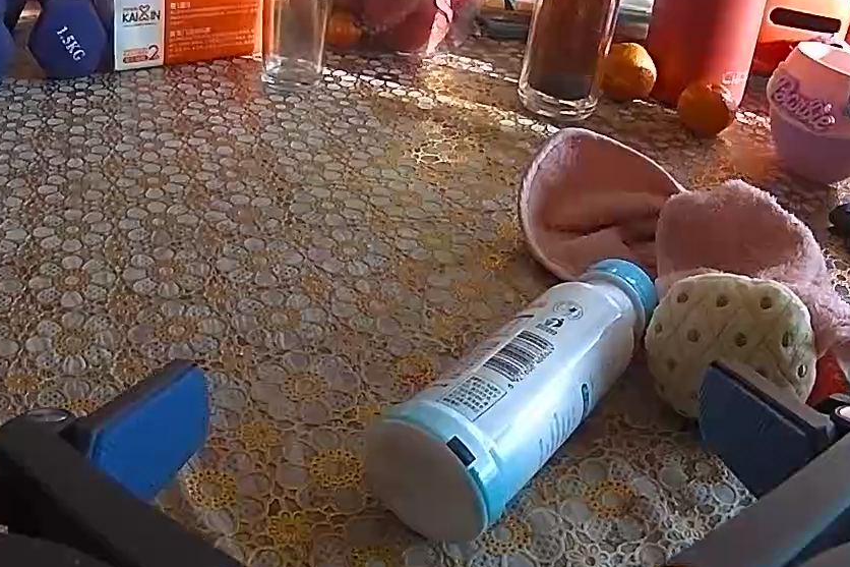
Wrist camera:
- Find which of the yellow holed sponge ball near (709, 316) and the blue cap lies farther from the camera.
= blue cap
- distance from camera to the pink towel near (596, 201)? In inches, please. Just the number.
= 16.8
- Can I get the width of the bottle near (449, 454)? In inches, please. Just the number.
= 1.9
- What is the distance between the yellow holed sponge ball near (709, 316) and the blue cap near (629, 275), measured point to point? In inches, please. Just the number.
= 2.1
